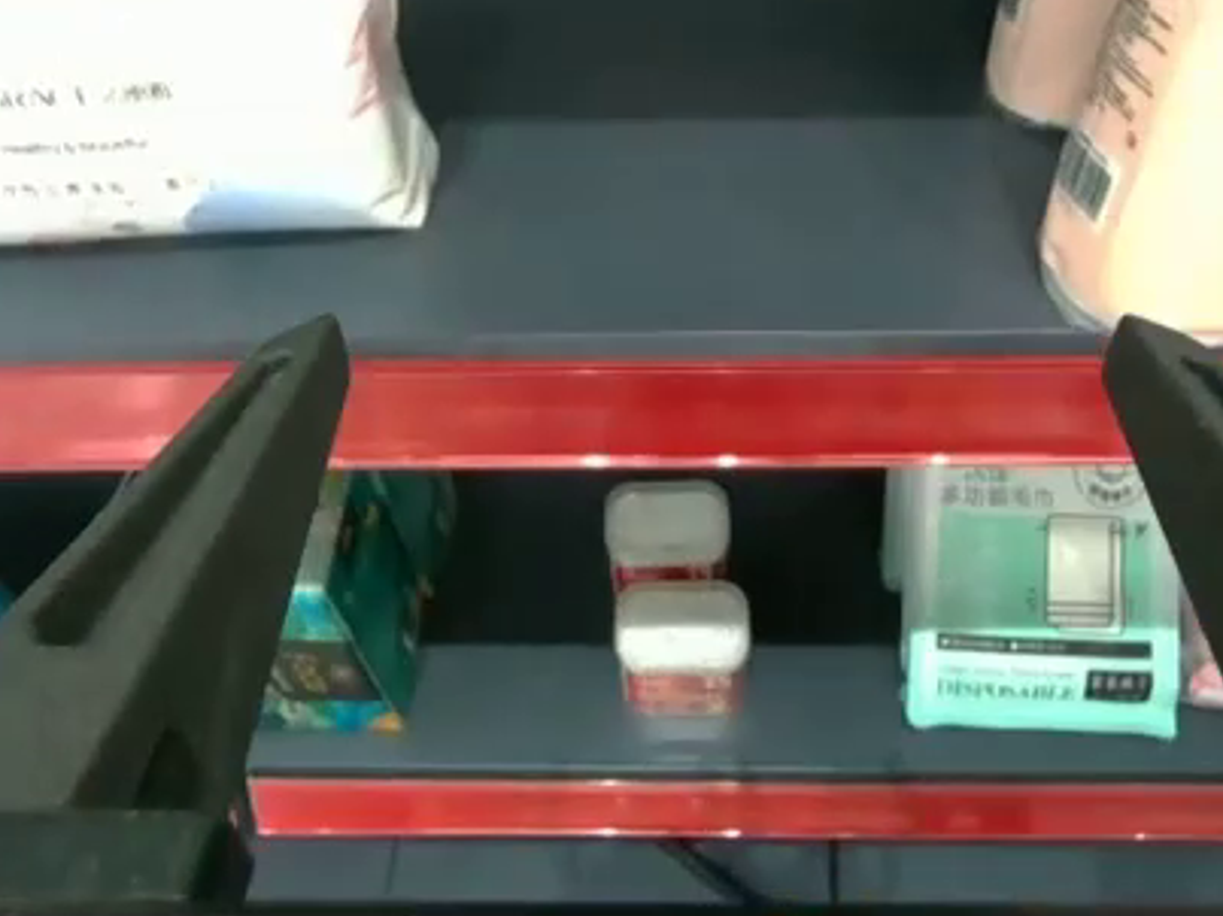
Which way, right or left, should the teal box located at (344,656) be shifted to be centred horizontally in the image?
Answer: Right.
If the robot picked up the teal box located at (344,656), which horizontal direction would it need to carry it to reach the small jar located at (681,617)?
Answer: Right.
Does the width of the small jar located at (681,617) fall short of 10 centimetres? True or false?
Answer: True.
